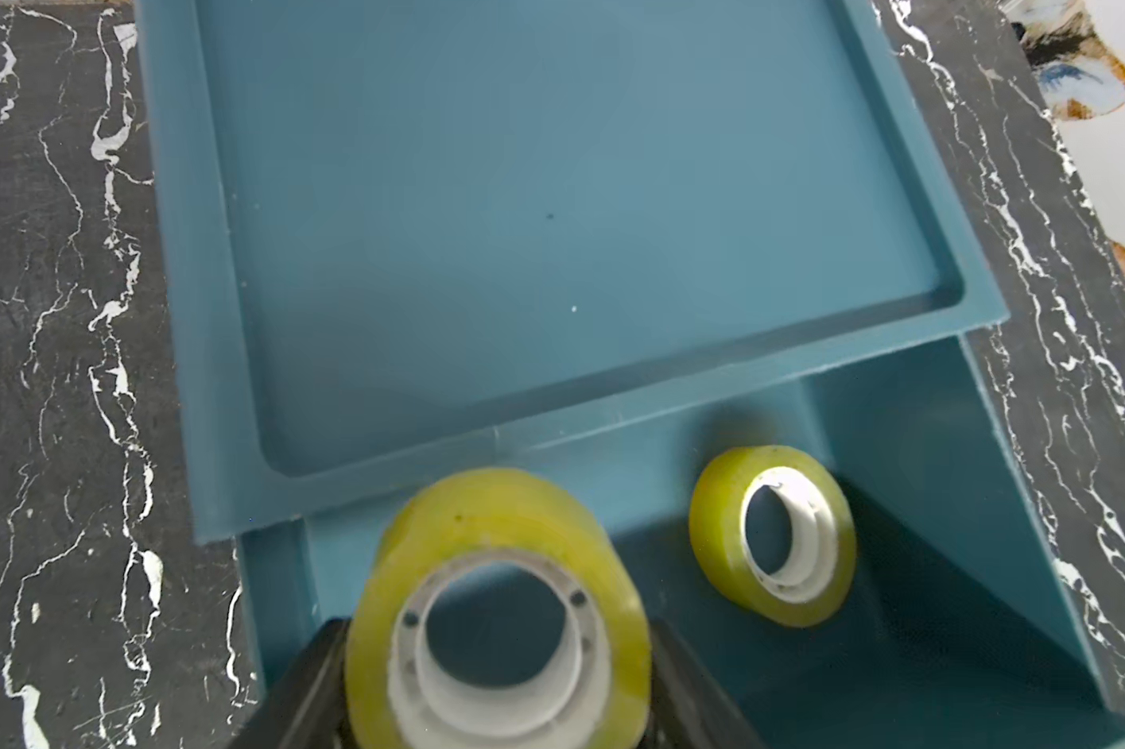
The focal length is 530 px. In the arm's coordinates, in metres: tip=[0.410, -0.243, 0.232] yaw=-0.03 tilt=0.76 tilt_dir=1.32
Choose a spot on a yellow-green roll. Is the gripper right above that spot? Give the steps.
Yellow-green roll: at (495, 505)
Where the gripper would land: (423, 549)
Error right in the picture ≈ -0.004 m
Error up in the picture ≈ 0.023 m
Picture right, in the arm's axes = (cos(yaw), sin(yaw)) = (cos(-0.03), sin(-0.03)) = (1.000, -0.030)
Picture up, in the arm's axes = (-sin(yaw), cos(yaw)) = (0.030, 1.000)
Move = error right * picture right + error up * picture up = -0.004 * (1.000, -0.030) + 0.023 * (0.030, 1.000) = (-0.003, 0.023) m
Goal = tip + move = (0.410, -0.243) + (-0.003, 0.023) = (0.407, -0.220) m
Length of the move = sqrt((-0.003)^2 + 0.023^2) = 0.023 m
Lined up (within 0.02 m)? 0.023 >= 0.02, so no
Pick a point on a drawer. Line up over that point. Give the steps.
Drawer: at (993, 505)
Where the gripper would land: (423, 549)
Error right in the picture ≈ 0.136 m
Error up in the picture ≈ 0.021 m
Picture right, in the arm's axes = (cos(yaw), sin(yaw)) = (cos(-0.03), sin(-0.03)) = (1.000, -0.030)
Picture up, in the arm's axes = (-sin(yaw), cos(yaw)) = (0.030, 1.000)
Move = error right * picture right + error up * picture up = 0.136 * (1.000, -0.030) + 0.021 * (0.030, 1.000) = (0.137, 0.017) m
Goal = tip + move = (0.410, -0.243) + (0.137, 0.017) = (0.547, -0.226) m
Length of the move = sqrt(0.137^2 + 0.017^2) = 0.138 m
Lined up already (within 0.02 m)? 0.138 >= 0.02, so no
